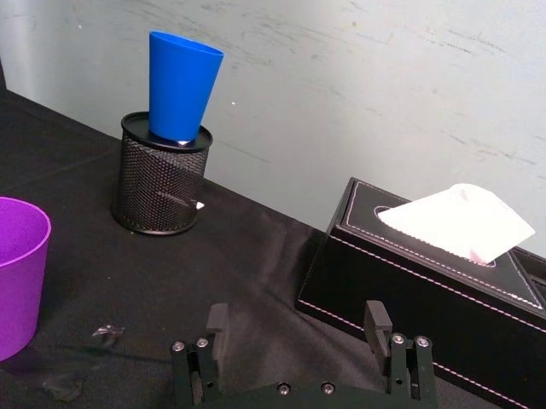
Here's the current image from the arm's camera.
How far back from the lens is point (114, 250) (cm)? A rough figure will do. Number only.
30

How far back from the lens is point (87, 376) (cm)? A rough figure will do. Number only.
20

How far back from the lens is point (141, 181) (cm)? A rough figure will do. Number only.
31

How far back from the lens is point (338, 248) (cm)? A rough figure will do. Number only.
27

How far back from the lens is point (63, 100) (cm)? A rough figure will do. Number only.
85

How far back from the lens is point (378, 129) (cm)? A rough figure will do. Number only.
61

